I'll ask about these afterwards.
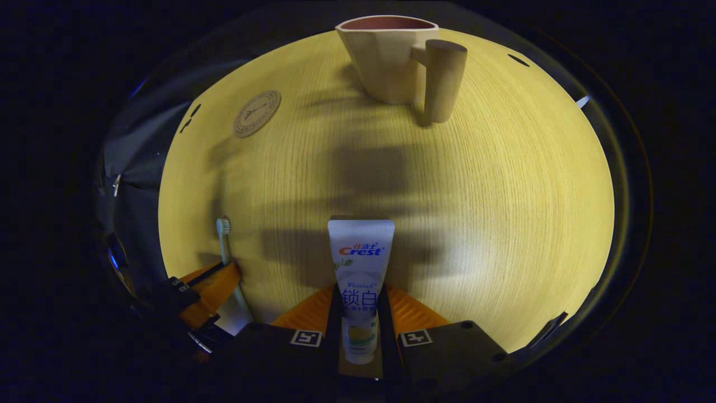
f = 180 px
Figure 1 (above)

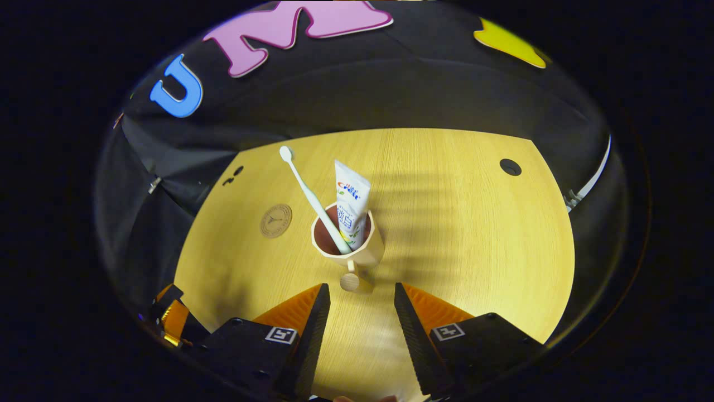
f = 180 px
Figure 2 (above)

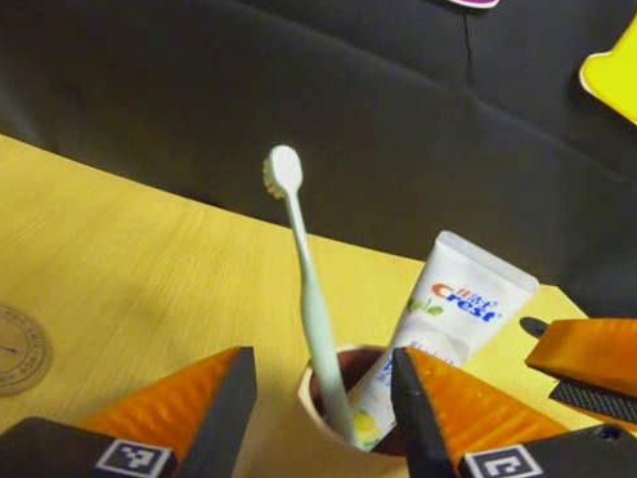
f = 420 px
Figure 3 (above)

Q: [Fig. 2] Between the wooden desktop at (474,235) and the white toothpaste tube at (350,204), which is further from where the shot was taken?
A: The wooden desktop
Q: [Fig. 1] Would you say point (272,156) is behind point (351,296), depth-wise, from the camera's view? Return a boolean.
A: True
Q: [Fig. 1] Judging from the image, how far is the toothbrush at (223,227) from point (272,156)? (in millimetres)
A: 126 mm
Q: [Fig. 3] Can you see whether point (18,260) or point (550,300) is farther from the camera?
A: Point (550,300)
